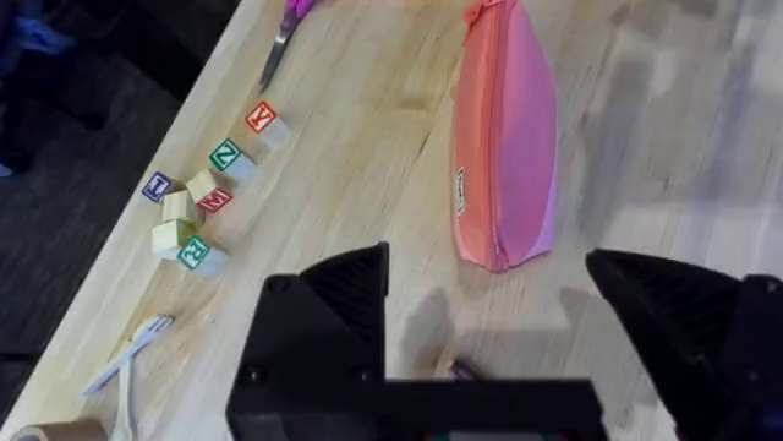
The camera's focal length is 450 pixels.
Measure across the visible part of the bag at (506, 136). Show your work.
Real size ≈ 8.6 cm
Endpoints: (454, 136), (556, 136)
Size in the image = 556 - 454 = 102 px
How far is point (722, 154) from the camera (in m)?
0.360
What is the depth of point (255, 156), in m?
0.494
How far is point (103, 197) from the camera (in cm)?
176.7
